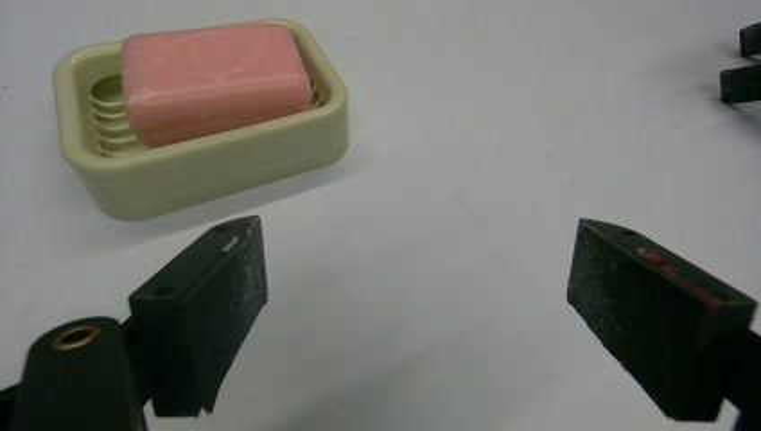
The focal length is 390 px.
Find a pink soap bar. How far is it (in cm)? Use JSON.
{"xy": [214, 79], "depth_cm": 16.4}
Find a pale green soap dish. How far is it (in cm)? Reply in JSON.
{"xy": [144, 182], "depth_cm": 15.9}
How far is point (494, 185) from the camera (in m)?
0.209
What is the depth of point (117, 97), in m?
0.196
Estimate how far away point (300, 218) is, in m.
0.183
